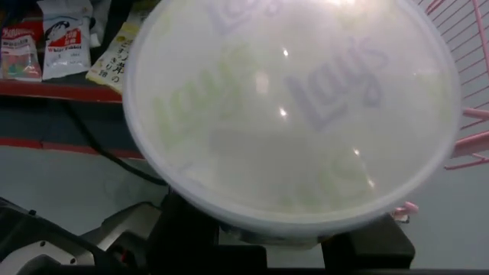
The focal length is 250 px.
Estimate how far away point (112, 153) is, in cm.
104.1
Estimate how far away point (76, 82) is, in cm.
65.7
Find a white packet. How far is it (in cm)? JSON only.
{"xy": [66, 14], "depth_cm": 67.8}
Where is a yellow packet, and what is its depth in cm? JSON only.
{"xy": [105, 72], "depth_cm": 62.9}
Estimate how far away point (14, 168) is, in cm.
114.1
